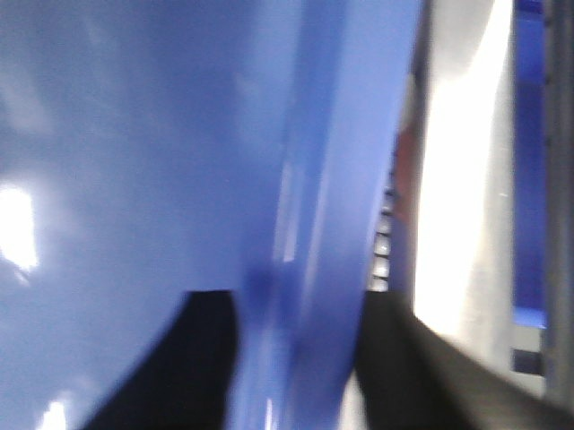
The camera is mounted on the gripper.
I want to know how far pixel (67, 281) is from the camera. I need it in inches. A rough figure will do.
7 in.
I want to know how far pixel (73, 15) is from the camera. I need it in inches. A rough figure will do.
7 in.
I want to know how far pixel (385, 81) is from the camera. I need it in inches. A rough figure will do.
4 in.
I want to know how far pixel (505, 166) is from the camera. I need it in inches. A rough figure will do.
7 in.
I want to know how far pixel (19, 304) is from the camera. I need it in inches. A rough figure will do.
7 in.
I want to know how far pixel (407, 378) is from the camera. I need it in inches. A rough figure will do.
3 in.
For this image, determine the depth of pixel (476, 261). I need it in inches. A rough figure will do.
7 in.
